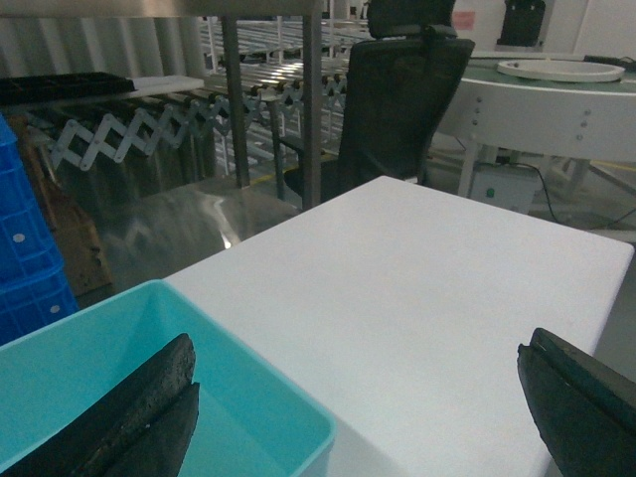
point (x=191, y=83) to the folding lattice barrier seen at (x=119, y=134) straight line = 43.7 cm.
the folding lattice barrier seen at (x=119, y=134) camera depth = 136.8 cm.
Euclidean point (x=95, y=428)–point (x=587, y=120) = 174.8 cm.
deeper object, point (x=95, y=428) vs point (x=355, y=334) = Point (x=355, y=334).
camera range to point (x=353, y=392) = 39.7 cm.
